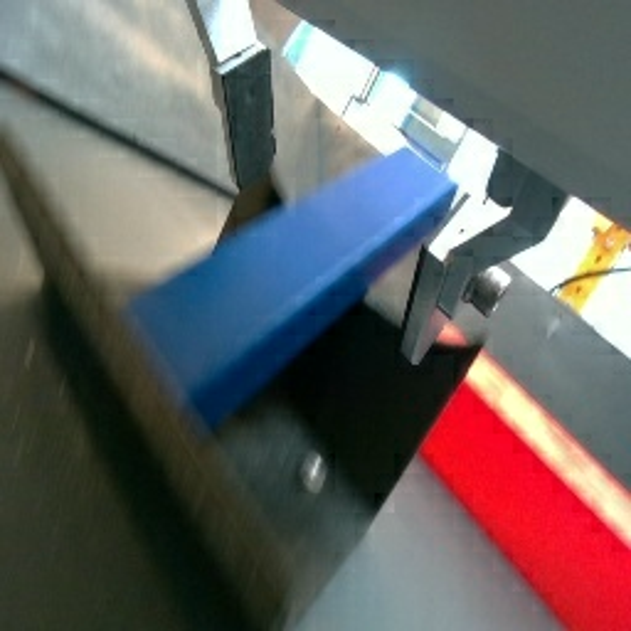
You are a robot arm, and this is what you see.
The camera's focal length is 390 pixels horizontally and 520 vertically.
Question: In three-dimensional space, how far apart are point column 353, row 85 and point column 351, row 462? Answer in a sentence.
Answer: A string stretched from point column 353, row 85 to point column 351, row 462 would measure 261.5 centimeters.

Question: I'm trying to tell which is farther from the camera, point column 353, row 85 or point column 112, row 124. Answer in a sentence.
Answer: Given point column 353, row 85 and point column 112, row 124, the farther one from the lens is point column 353, row 85.

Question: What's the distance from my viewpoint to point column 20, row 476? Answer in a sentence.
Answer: Point column 20, row 476 appears at a camera distance of 8.5 centimeters.

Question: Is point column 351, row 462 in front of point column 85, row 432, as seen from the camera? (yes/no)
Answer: No

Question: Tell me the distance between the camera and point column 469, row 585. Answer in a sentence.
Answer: The camera sees point column 469, row 585 at a depth of 17.6 centimeters.

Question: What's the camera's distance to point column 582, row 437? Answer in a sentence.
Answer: Measured from the camera, point column 582, row 437 is 47.0 centimeters away.

